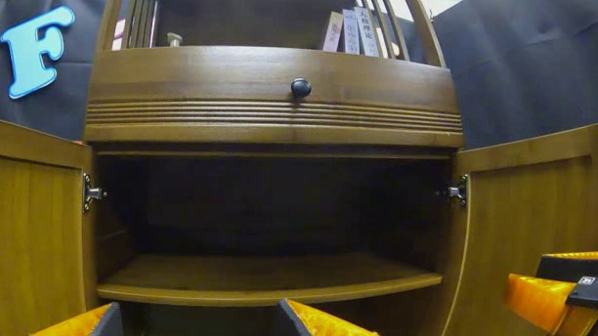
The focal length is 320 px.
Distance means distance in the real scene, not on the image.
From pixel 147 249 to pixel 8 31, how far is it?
883 millimetres

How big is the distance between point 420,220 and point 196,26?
73.3 centimetres

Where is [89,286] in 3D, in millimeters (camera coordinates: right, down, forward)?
(-248, 173, 296)

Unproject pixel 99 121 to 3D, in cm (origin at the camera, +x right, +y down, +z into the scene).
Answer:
(-22.8, -6.4, 30.4)

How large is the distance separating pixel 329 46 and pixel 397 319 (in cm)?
63.5

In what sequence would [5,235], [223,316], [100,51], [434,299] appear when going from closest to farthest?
[5,235], [100,51], [434,299], [223,316]

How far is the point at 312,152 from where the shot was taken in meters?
0.380

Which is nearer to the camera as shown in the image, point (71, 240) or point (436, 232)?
point (71, 240)

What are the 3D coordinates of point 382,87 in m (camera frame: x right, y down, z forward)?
(0.121, -0.123, 0.413)

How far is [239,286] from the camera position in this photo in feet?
1.300

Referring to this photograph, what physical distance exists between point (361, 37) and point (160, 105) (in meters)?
0.514

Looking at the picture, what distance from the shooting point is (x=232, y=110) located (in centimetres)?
35.2

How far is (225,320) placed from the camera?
0.722 metres

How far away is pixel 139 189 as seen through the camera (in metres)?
0.551

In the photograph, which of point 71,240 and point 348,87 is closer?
point 71,240

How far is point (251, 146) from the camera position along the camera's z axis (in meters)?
0.359

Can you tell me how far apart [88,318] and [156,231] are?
0.565 metres

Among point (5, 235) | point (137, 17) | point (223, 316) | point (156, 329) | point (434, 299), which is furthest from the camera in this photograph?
point (223, 316)

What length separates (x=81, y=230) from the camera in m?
0.287

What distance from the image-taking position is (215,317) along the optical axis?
71.7 cm

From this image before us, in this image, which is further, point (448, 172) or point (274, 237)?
point (274, 237)

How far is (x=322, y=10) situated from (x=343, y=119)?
57.1cm

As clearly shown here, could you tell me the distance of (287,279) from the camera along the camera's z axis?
0.438m
